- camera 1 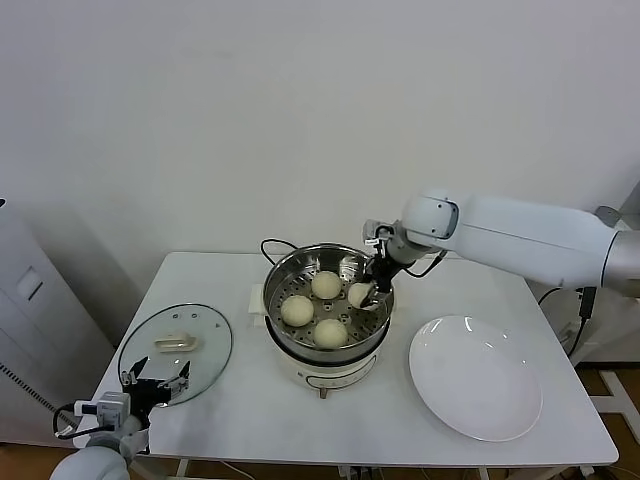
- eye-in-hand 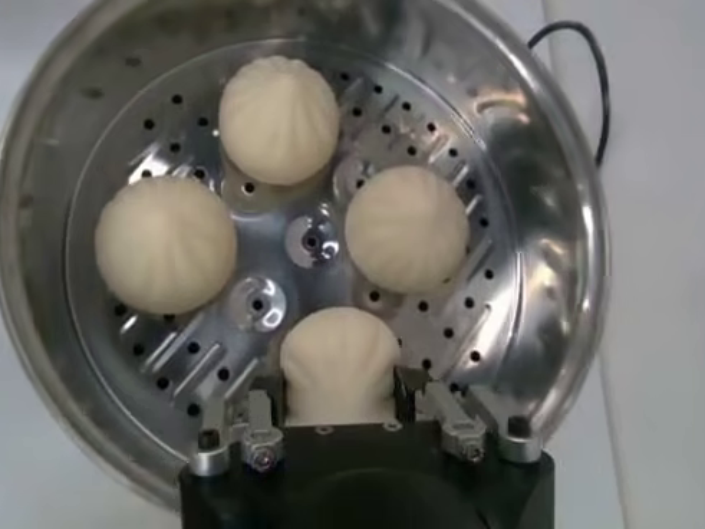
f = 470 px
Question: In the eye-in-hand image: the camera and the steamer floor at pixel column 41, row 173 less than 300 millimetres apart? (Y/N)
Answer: Y

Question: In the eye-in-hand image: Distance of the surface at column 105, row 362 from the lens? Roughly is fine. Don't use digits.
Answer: two hundred thirty-eight millimetres

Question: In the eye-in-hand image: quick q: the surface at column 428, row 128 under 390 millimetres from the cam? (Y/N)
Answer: Y

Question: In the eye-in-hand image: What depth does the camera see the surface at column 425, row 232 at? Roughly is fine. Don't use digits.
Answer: two hundred fifty-two millimetres

